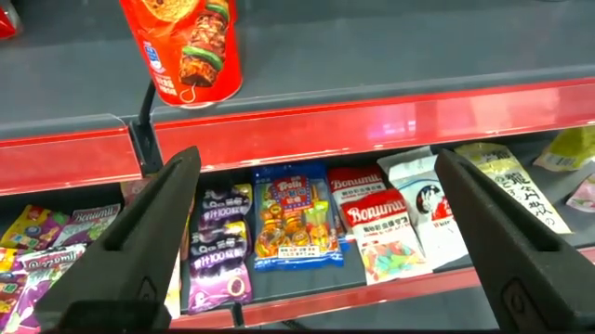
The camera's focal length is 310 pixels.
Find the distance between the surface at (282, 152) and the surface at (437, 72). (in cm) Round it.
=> 14 cm
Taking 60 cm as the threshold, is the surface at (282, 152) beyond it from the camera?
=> no
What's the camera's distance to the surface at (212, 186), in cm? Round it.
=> 67 cm
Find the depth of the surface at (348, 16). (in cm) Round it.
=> 32 cm
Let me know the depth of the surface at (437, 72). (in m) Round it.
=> 0.24 m
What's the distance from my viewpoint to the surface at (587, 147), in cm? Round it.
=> 63 cm
